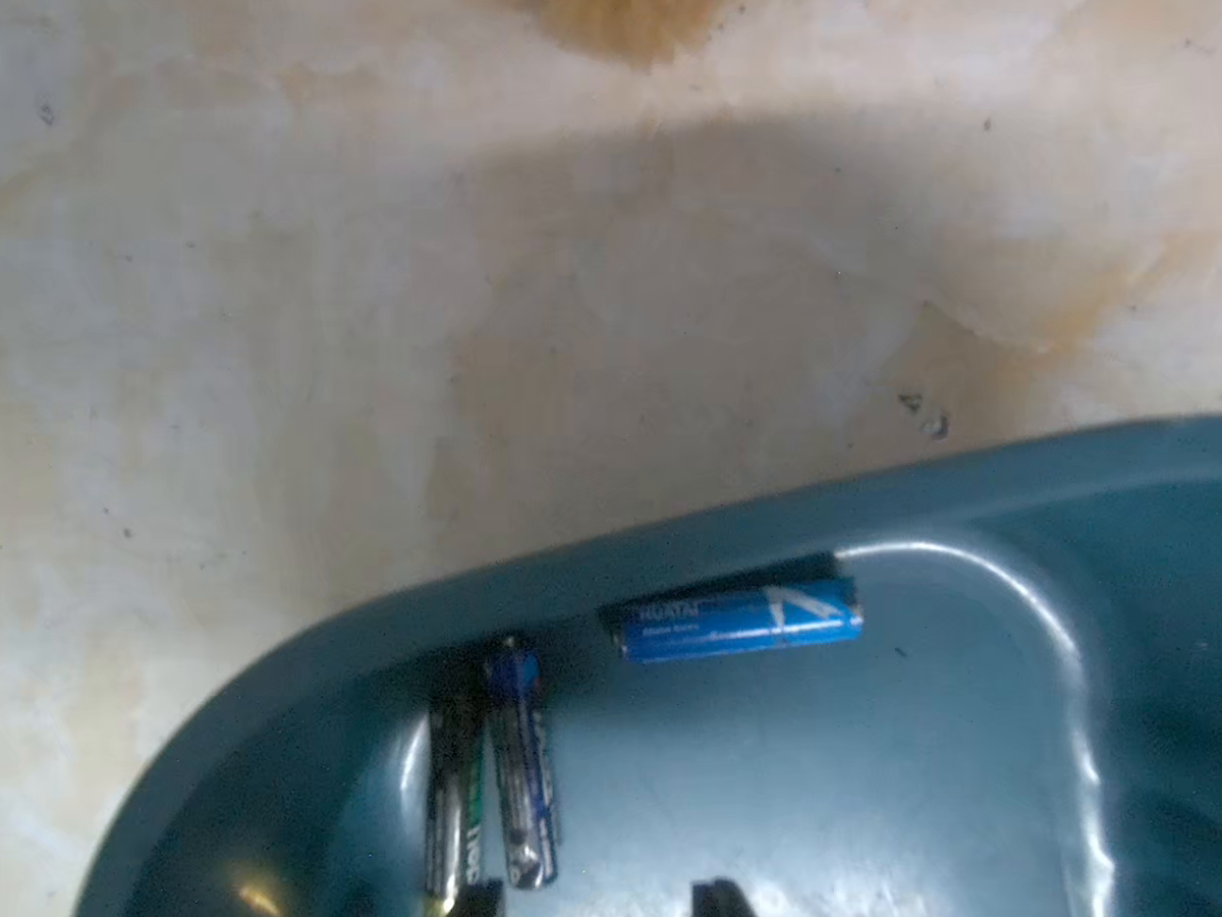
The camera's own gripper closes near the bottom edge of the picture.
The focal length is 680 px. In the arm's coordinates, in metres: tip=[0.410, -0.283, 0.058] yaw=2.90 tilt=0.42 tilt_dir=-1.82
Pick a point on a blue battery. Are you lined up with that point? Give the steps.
Blue battery: pixel (777, 615)
Where the gripper would land: (615, 795)
Offset right in the picture ≈ 0.028 m
Offset up in the picture ≈ 0.035 m
Picture right, in the arm's axes = (cos(yaw), sin(yaw)) = (cos(2.90), sin(2.90)) = (-0.971, 0.239)
Picture up, in the arm's axes = (-sin(yaw), cos(yaw)) = (-0.239, -0.971)
Move = offset right × picture right + offset up × picture up = 0.028 × (-0.971, 0.239) + 0.035 × (-0.239, -0.971) = (-0.036, -0.027) m
Goal = tip + move = (0.410, -0.283) + (-0.036, -0.027) = (0.374, -0.310) m
Length of the move = √((-0.036)² + (-0.027)²) = 0.045 m
Lined up (within 0.02 m)? 0.045 ≥ 0.02, so no
